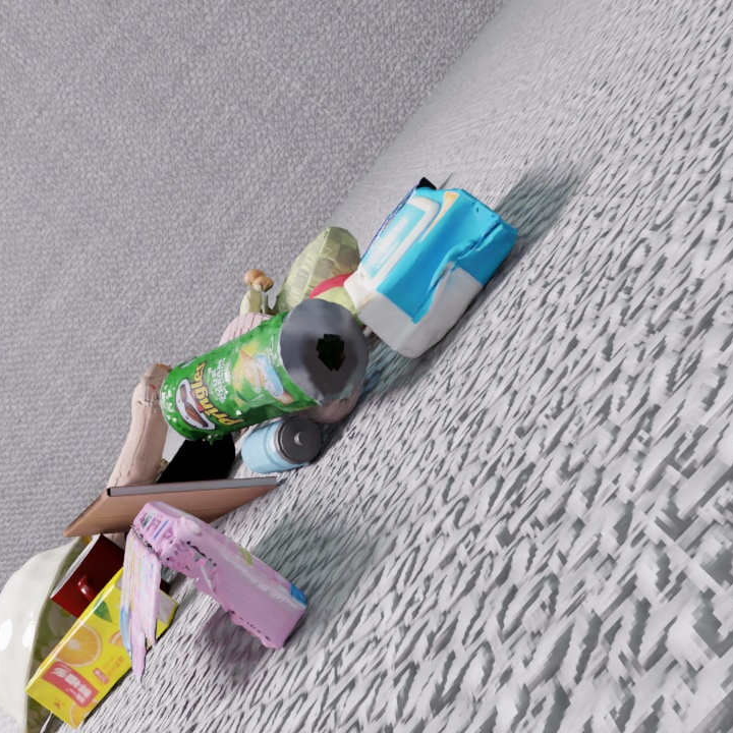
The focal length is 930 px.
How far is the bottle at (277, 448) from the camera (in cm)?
75.2
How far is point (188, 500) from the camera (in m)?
0.82
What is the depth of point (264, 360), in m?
0.67
